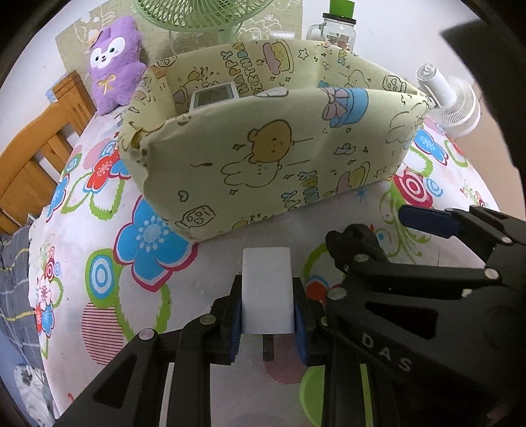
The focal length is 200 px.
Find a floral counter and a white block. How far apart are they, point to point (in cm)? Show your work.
Floral counter: pixel (98, 230), depth ≈ 15.3 cm
White block: pixel (267, 291), depth ≈ 9.5 cm
Gap in the image plane ≈ 17.2 cm
Depth gap = 15.3 - 9.5 = 5.8 cm
Distance = sqrt(gap in the image plane^2 + depth gap^2) = sqrt(17.2^2 + 5.8^2) = 18.2 cm
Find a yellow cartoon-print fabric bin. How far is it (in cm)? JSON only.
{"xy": [263, 157], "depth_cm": 8.7}
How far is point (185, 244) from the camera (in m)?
0.145
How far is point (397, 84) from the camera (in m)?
0.104
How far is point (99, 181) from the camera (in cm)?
18.3
